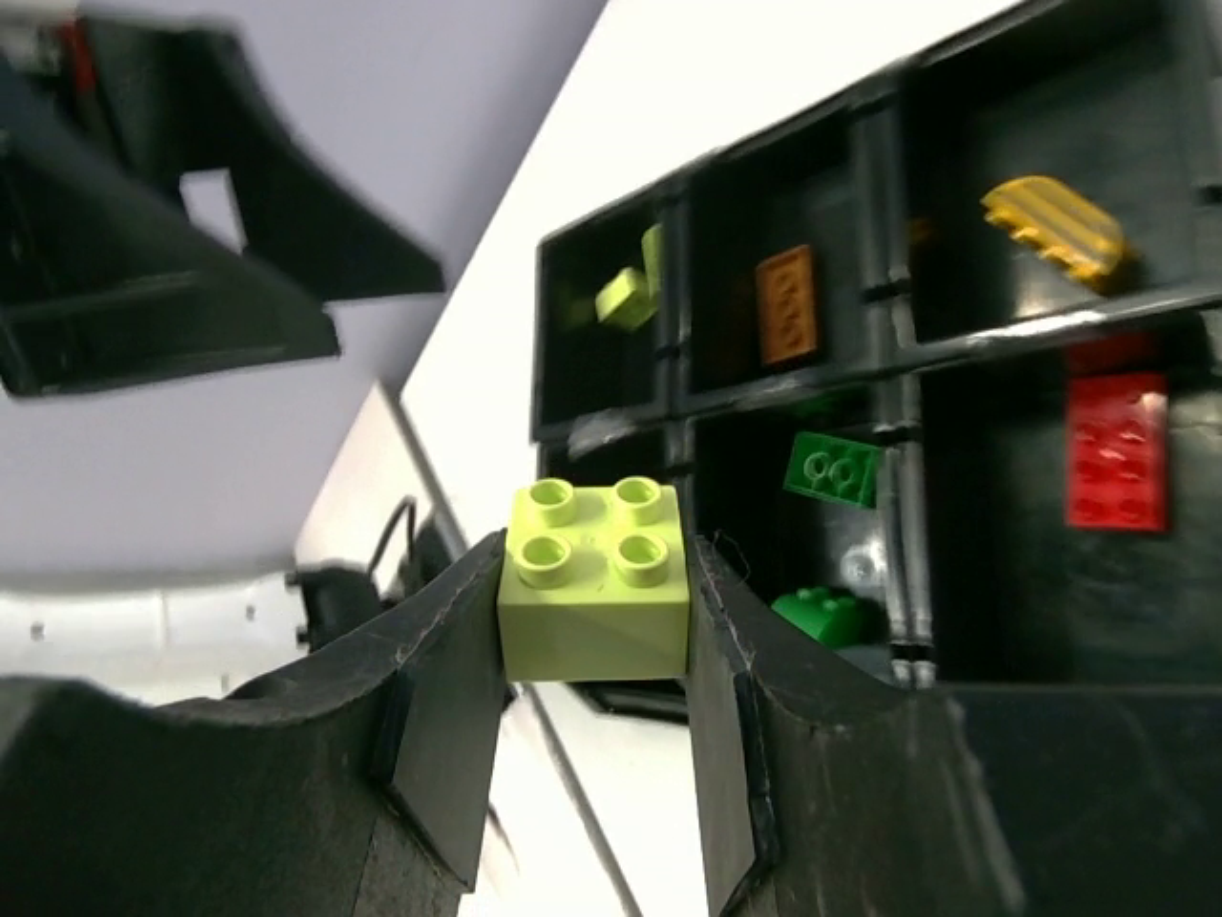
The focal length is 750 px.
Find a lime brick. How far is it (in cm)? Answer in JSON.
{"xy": [592, 597], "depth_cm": 12.6}
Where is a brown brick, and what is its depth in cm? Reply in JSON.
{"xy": [785, 302], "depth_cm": 43.7}
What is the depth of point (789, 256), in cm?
43.5
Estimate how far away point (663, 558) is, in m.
0.128
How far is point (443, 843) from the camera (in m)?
0.090
